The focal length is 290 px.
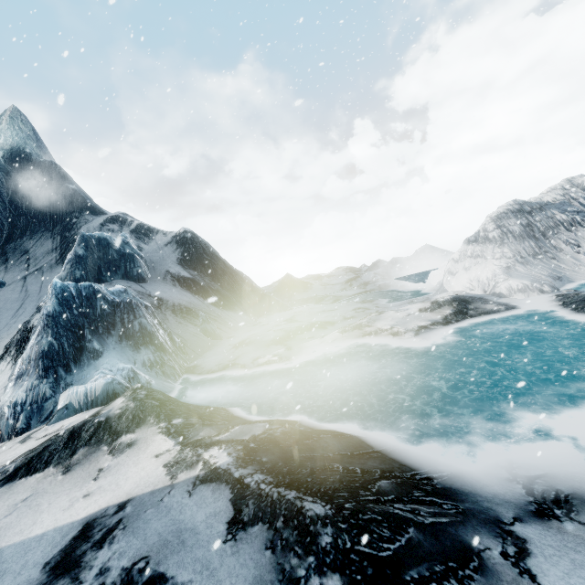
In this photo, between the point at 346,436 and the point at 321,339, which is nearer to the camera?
the point at 346,436

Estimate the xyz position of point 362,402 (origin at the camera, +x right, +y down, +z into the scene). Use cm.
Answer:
(195, 307, 816)

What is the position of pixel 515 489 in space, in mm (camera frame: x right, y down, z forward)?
(3113, 2744, 4074)

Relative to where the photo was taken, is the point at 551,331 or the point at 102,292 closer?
the point at 551,331

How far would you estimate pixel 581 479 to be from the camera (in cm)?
404

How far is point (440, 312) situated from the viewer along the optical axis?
13.8 m

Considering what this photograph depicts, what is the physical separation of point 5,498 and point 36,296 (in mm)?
22238

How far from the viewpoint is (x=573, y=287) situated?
563 inches

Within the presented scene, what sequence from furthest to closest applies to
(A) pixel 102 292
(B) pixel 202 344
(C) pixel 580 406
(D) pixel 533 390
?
(B) pixel 202 344 > (A) pixel 102 292 > (D) pixel 533 390 > (C) pixel 580 406

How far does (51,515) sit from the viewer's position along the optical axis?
5.20 metres

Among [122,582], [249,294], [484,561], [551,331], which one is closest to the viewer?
[484,561]

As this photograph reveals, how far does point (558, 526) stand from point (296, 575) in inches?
120

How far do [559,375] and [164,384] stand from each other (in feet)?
44.1

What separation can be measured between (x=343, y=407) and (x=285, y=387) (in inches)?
117

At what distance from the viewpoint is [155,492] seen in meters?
4.73

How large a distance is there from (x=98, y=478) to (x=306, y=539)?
4.98 meters

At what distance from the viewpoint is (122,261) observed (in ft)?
75.6

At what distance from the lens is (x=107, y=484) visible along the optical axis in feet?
18.2

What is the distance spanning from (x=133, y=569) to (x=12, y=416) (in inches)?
433

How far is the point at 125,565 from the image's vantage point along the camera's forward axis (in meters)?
3.48

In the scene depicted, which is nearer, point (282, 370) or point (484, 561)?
point (484, 561)

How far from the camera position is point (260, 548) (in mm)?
3227

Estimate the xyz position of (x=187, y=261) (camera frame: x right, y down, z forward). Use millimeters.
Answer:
(-9717, -2843, 27156)
